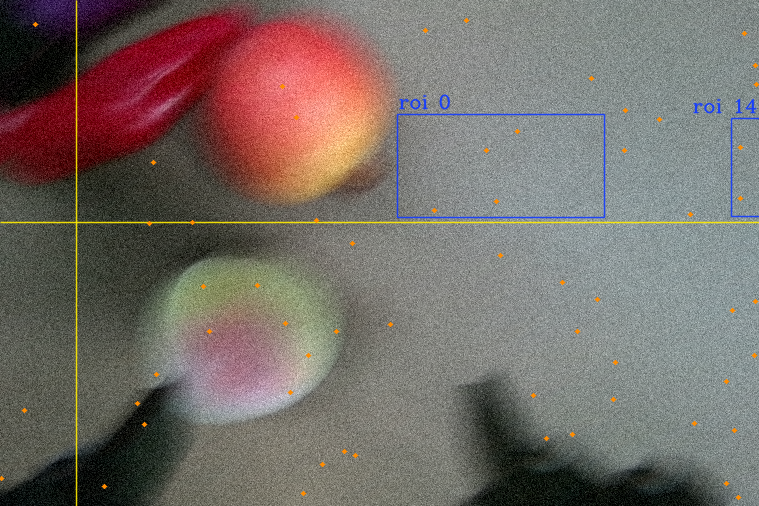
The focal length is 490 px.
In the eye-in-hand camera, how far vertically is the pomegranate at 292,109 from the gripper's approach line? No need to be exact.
4 inches up

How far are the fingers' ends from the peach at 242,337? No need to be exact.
2 inches

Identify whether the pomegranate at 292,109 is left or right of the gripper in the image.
left

